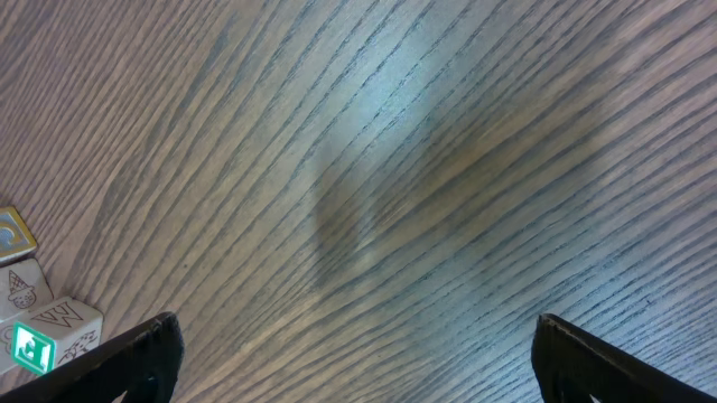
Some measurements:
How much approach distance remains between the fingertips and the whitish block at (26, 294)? ~108 mm
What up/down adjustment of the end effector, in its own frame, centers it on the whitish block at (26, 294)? down by 77 mm
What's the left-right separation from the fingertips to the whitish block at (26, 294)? left by 208 mm
